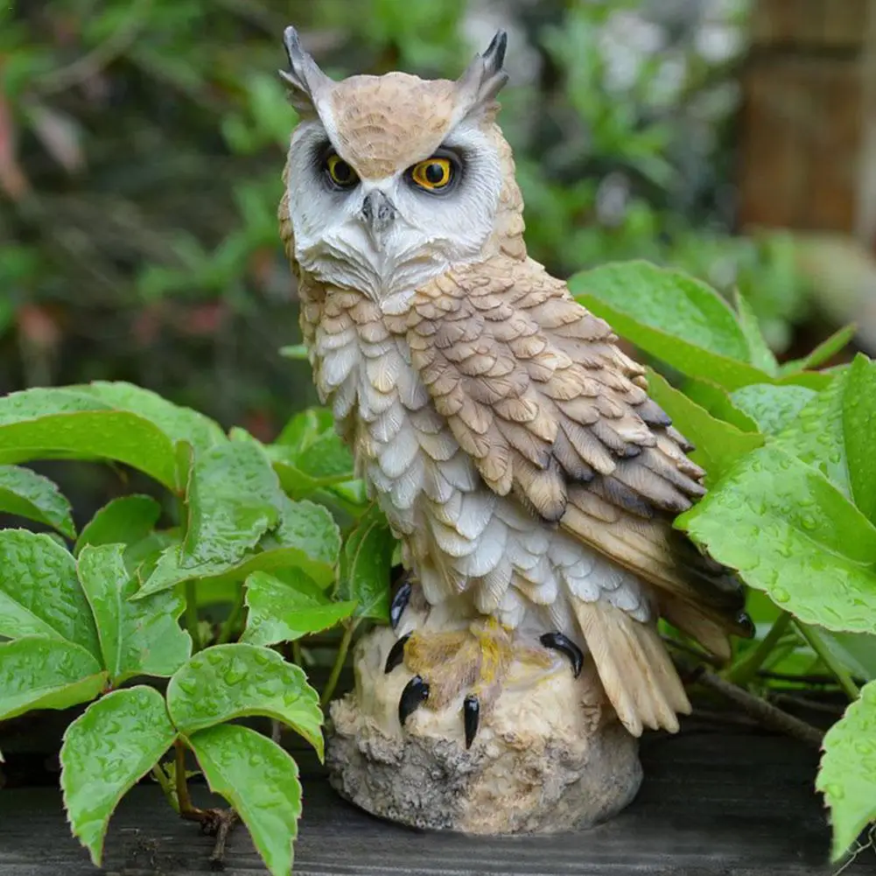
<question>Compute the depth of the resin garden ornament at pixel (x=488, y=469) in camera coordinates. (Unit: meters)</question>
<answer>0.513 meters</answer>
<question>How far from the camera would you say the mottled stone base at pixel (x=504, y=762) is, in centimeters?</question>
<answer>52.2 centimeters</answer>
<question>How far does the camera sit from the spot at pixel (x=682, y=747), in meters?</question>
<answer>0.591 meters</answer>
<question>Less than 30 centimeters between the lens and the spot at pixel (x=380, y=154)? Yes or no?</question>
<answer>no</answer>
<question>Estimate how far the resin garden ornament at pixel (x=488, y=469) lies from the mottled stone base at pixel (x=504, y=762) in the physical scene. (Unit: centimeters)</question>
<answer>8.9 centimeters</answer>
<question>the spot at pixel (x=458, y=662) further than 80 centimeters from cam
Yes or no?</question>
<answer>no</answer>
